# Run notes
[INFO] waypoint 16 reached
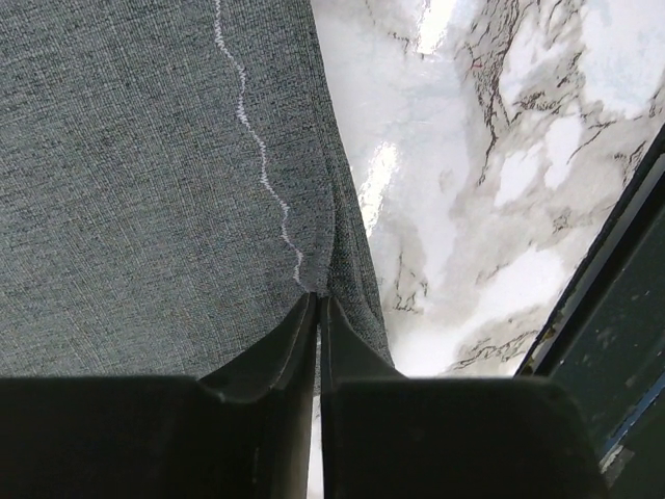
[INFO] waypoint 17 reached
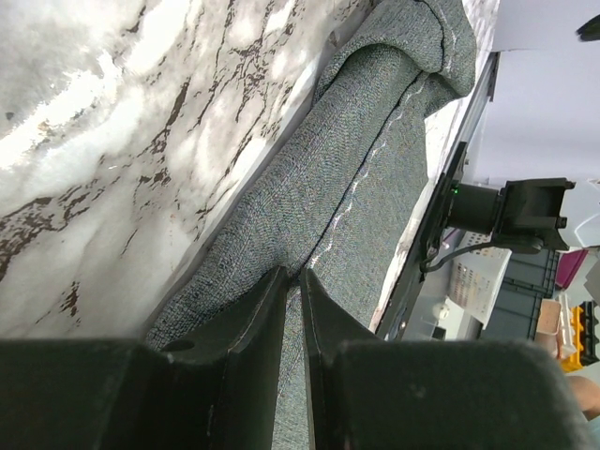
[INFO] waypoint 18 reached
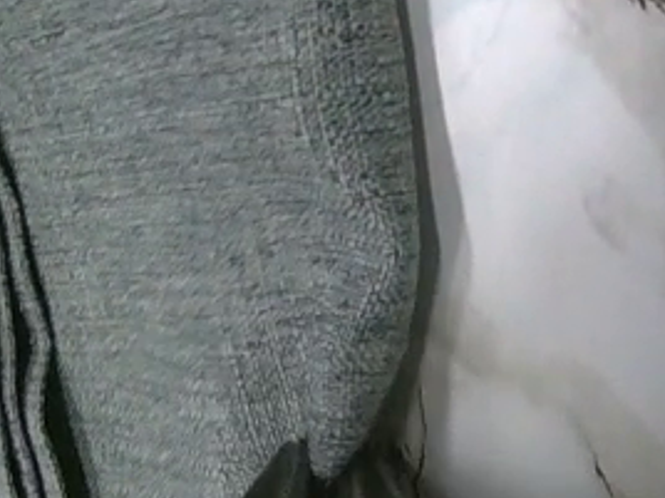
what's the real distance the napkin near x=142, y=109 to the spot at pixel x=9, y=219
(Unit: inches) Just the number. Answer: 1.5
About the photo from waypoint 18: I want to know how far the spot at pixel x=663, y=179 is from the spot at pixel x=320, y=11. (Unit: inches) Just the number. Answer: 1.8
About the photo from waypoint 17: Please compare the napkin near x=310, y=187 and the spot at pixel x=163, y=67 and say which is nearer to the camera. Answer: spot at pixel x=163, y=67
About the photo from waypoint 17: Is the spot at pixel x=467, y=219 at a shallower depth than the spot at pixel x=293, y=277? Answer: no
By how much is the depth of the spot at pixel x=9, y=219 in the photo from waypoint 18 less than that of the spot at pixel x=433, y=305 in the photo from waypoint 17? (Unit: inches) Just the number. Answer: 21.6
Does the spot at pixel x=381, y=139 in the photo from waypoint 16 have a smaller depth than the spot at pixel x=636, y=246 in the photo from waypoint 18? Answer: no
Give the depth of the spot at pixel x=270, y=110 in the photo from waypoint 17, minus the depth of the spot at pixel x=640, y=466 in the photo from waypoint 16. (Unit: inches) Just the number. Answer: -4.3
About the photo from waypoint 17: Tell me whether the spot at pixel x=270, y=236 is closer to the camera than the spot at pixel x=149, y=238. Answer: no
